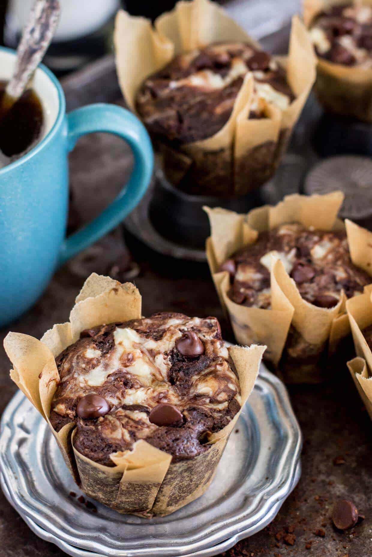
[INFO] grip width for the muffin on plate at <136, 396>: 0.070 m
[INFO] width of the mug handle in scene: 0.036 m
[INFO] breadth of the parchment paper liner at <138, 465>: 0.079 m
